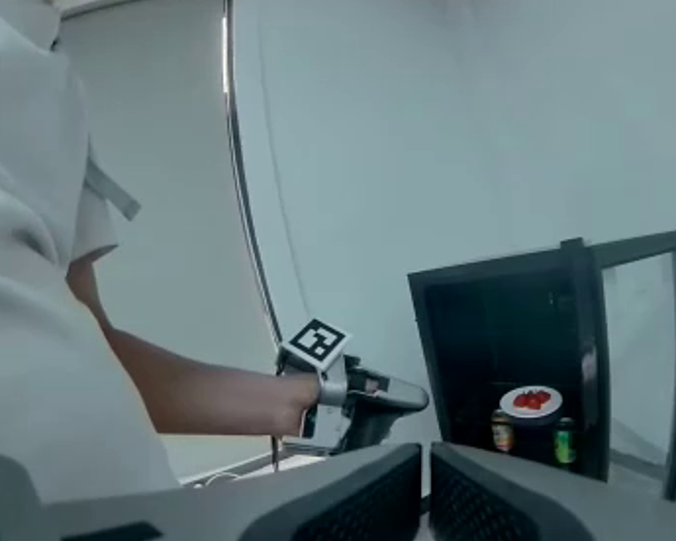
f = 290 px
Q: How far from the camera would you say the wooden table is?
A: I'd need a view that shows the wooden table, and this one doesn't.
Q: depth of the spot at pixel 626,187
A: approx. 66.3 cm
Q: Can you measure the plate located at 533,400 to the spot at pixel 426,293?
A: approx. 39.4 cm
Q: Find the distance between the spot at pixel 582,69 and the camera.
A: approx. 71.2 cm
